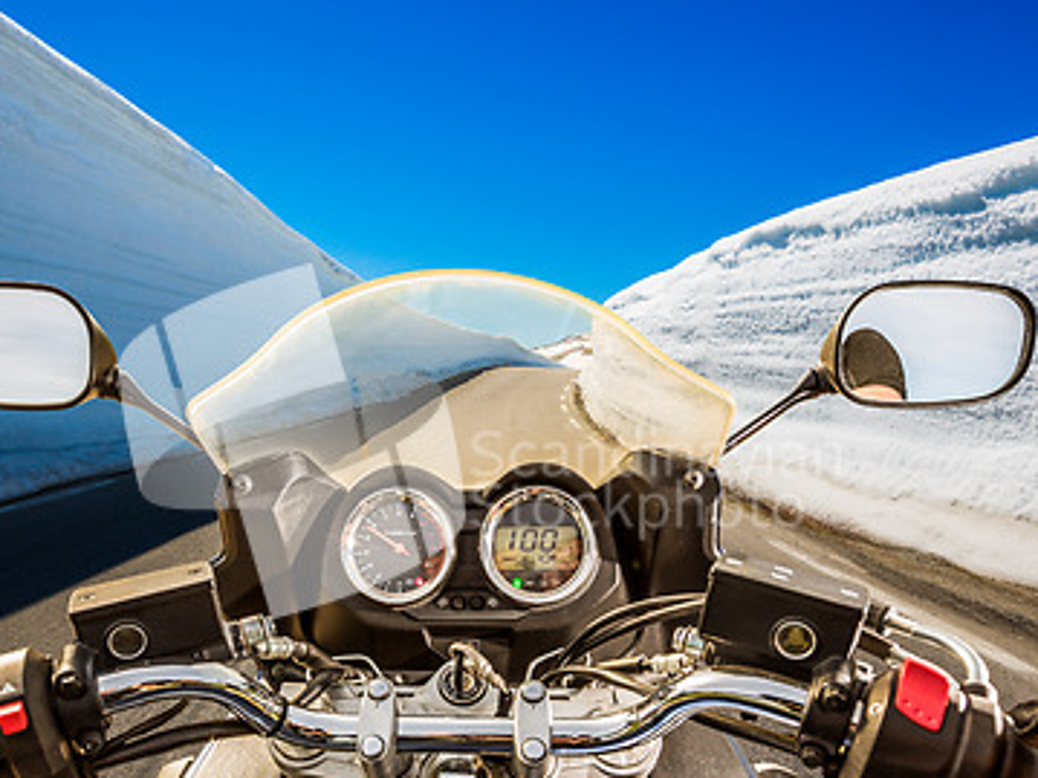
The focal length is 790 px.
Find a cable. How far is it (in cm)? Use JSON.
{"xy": [172, 741], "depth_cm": 39.3}
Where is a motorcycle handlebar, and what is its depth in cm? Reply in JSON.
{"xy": [831, 733], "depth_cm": 34.3}
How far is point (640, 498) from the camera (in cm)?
56.0
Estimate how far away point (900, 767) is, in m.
0.323
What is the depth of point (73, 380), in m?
0.489
